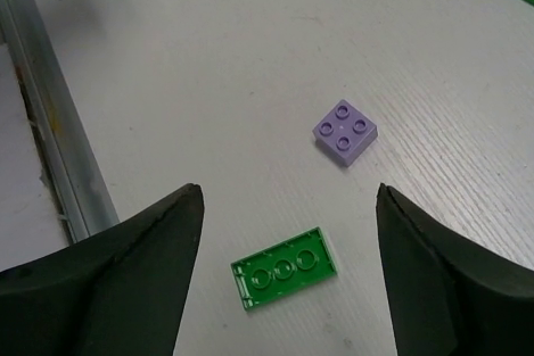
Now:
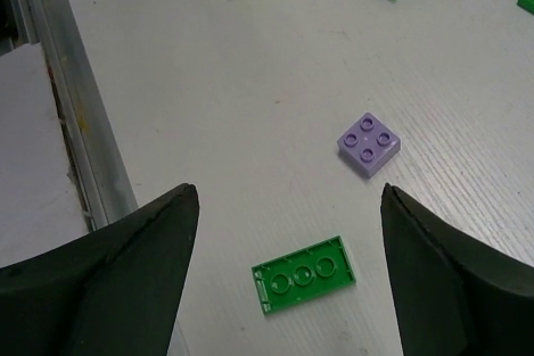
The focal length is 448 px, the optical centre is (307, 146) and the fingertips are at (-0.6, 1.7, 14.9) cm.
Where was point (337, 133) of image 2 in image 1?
[312, 122]
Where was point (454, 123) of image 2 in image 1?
[432, 106]
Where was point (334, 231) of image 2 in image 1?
[313, 222]
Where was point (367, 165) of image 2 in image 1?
[343, 154]
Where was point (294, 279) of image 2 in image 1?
[275, 274]
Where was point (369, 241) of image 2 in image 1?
[350, 231]
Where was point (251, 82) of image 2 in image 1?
[223, 74]
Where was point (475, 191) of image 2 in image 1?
[454, 175]
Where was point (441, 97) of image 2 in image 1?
[417, 80]
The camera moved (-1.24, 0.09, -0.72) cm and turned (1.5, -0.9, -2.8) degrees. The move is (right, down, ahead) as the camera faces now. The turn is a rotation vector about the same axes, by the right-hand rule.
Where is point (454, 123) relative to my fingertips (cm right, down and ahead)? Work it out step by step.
In image 1: (432, 106)
Lens distortion: small, but the point shifts too little to triangulate reliably
Depth by eye ≈ 32.1 cm
Right of the camera = (x - centre x) * depth / focal length = (454 - 307) * 32.1 / 448 = 10.5 cm
Down from the camera = (y - centre y) * depth / focal length = (123 - 146) * 32.1 / 448 = -1.6 cm
From the fingertips = (right, down, depth) - fingertips = (10.5, -1.6, 32.1) - (-0.6, 1.7, 14.9) = (11.1, -3.3, 17.2) cm
Between the fingers? no
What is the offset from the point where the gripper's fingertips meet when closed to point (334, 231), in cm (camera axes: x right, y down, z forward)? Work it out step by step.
In image 1: (313, 222)
Lens distortion: small
Without the rotation = (313, 222) rotated by (-1.5, 0.9, 2.8) degrees = (316, 235)
Disparity in x = 316 - 334 = -18 px
Pixels from centre = 316 - 307 = 9 px
Depth = (focal length * move right - pixels from centre * move ahead) / disparity = (448 * (-1.24) - 9 * (-0.72)) / (-18) = (-555.52 - (-6.48)) / (-18) = -549.04 / (-18) = 30.5 cm
Right of the camera = (x - centre x) * depth / focal length = (334 - 307) * 30.5 / 448 = 1.8 cm
Down from the camera = (y - centre y) * depth / focal length = (231 - 146) * 30.5 / 448 = 5.8 cm
From the fingertips = (right, down, depth) - fingertips = (1.8, 5.8, 30.5) - (-0.6, 1.7, 14.9) = (2.4, 4.1, 15.6) cm
Between the fingers? no
